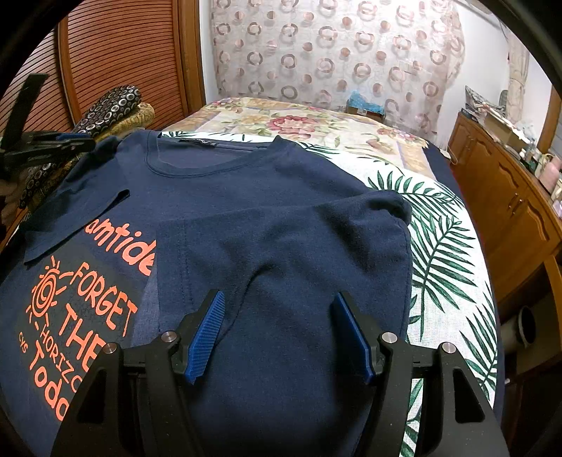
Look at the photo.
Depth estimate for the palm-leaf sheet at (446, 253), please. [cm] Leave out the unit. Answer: 15
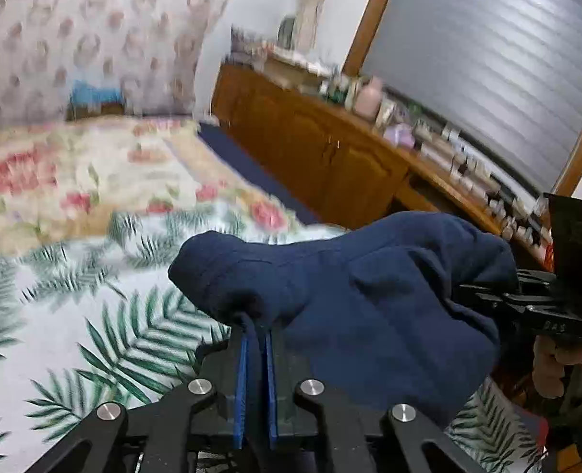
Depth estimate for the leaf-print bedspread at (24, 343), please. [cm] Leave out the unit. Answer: 13
